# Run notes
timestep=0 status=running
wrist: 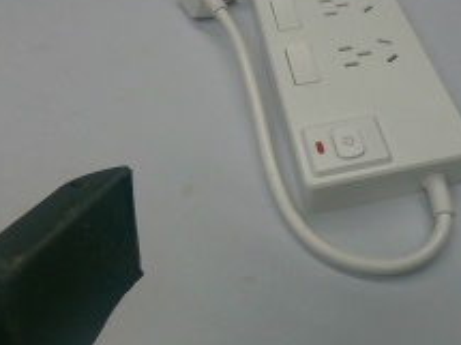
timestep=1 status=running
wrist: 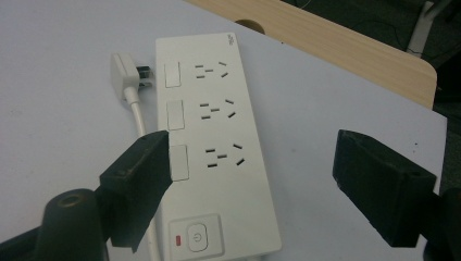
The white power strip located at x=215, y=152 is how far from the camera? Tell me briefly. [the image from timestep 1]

Estimated at 7.7 inches.

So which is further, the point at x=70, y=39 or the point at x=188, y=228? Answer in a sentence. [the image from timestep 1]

The farther one is the point at x=70, y=39.

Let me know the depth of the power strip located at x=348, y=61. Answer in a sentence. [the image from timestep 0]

Its depth is about 9.7 inches.

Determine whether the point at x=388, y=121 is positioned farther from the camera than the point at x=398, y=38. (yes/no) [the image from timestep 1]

No

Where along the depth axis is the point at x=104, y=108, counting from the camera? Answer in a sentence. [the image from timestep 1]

Its depth is about 9.2 inches.

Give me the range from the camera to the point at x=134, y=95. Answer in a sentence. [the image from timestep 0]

The point at x=134, y=95 sits about 11.2 inches away.

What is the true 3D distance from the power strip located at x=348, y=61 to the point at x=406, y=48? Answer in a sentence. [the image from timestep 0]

It's about 1.4 inches.

